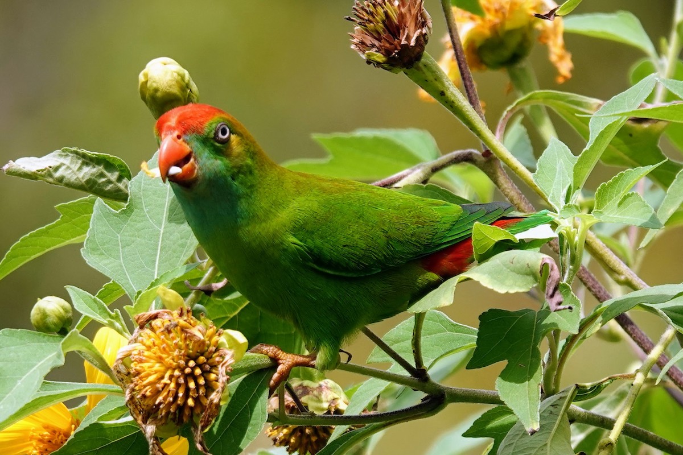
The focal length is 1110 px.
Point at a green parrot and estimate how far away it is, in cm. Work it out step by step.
Position in the image: (313, 232)
Edge pixels: (160, 172), (441, 281)
Size in the image = √((441 - 160)² + (281 - 172)²) = 301 px
Actual size ≈ 9.3 cm
Depth = focal length · actual size / size in the image = 1110 · 9.3 / 301 = 34.3 cm
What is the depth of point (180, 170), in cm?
32.5
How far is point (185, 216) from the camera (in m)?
0.34
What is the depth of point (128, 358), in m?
0.29
